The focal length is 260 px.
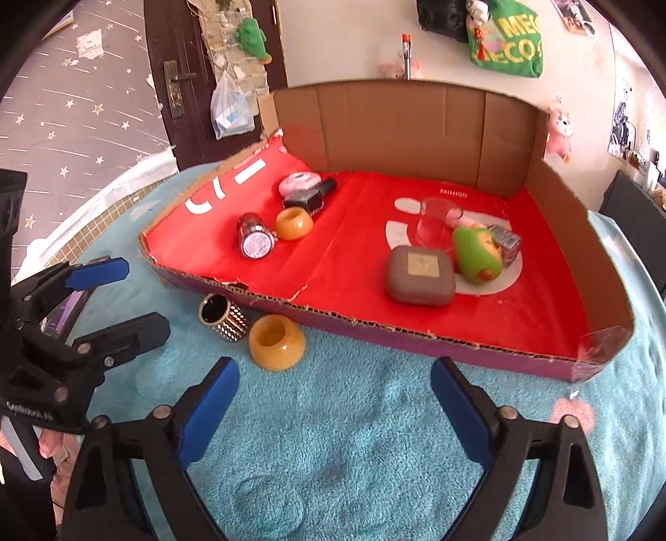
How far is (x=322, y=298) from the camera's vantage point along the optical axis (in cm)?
18.0

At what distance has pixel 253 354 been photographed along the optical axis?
0.148m

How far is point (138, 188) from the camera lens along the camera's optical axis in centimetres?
62.0

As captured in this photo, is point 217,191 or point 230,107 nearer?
point 217,191

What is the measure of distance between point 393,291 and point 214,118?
3.548 ft

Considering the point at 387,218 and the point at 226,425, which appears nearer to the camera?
the point at 226,425

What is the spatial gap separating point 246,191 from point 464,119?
27.9 centimetres

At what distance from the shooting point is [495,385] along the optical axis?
126 mm

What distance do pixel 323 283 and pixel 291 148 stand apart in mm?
261

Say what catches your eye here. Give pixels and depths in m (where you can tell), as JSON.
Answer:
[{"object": "studded black-and-silver ring cup", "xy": [222, 316]}, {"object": "green avocado toy", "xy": [475, 254], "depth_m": 0.159}, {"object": "clear cup", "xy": [437, 222]}, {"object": "red-lined cardboard tray", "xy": [416, 330]}, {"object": "amber jar", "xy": [276, 341], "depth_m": 0.155}, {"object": "brown case", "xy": [418, 275], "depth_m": 0.164}]

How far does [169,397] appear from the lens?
0.456 ft

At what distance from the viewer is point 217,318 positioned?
0.509 ft

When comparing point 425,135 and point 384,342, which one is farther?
point 425,135

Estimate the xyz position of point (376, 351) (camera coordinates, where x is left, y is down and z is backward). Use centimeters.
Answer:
(-2.7, 3.9, -15.4)

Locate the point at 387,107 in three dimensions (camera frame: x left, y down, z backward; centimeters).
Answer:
(-6.6, -22.5, -25.2)

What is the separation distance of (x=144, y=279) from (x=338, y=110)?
12.49 inches

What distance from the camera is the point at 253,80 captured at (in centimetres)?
85.9

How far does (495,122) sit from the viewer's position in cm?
20.8
